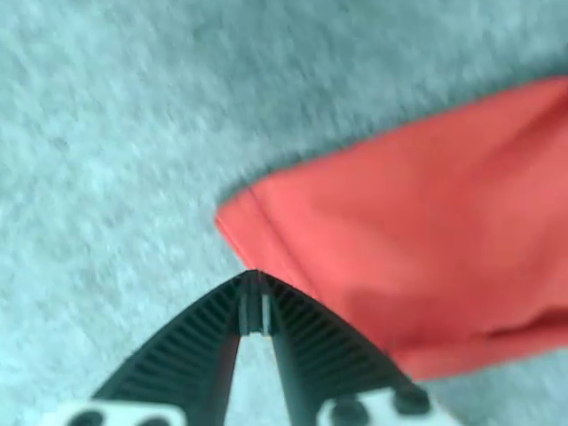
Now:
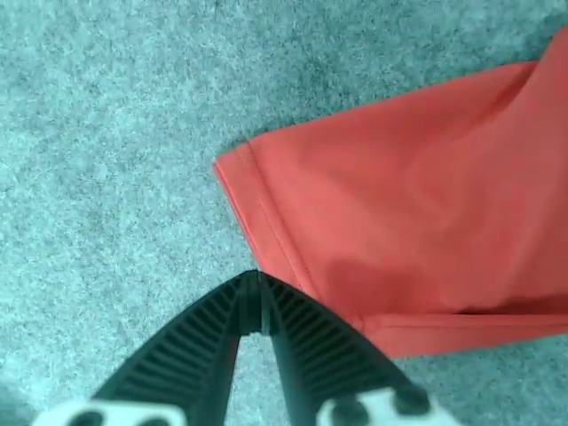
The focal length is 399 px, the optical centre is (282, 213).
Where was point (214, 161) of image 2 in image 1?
[213, 207]
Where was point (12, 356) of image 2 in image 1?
[29, 411]
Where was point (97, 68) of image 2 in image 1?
[59, 120]
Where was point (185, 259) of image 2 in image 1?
hidden
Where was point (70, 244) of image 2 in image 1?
[66, 305]
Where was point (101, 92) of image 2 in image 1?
[69, 145]
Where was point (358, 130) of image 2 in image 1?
[374, 161]
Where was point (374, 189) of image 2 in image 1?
[393, 221]
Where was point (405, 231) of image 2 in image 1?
[426, 258]
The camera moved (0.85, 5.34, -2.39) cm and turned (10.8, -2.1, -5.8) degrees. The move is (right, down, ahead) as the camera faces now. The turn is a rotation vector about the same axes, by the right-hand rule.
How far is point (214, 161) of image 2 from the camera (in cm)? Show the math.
In image 1: (213, 207)
Lens distortion: small
With the camera's turn undone = (213, 207) rotated by (-10.8, 2.1, 5.8) degrees = (224, 276)
Shift in y = 276 - 161 = 115 px
Pixels from centre = 276 - 213 = 63 px
Depth = (focal length * move down - pixels from centre * move ahead) / shift = (399 * 5.34 - 63 * (-2.39)) / 115 = (2130.66 - (-150.57)) / 115 = 2281.23 / 115 = 19.8 cm
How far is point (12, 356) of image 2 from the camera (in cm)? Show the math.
In image 1: (29, 411)
Lens distortion: small
With the camera's turn undone = (29, 411) rotated by (-10.8, 2.1, 5.8) degrees = (-2, 479)
Shift in y = 479 - 356 = 123 px
Pixels from centre = 479 - 213 = 266 px
Depth = (focal length * move down - pixels from centre * move ahead) / shift = (399 * 5.34 - 266 * (-2.39)) / 123 = (2130.66 - (-635.74)) / 123 = 2766.4 / 123 = 22.5 cm
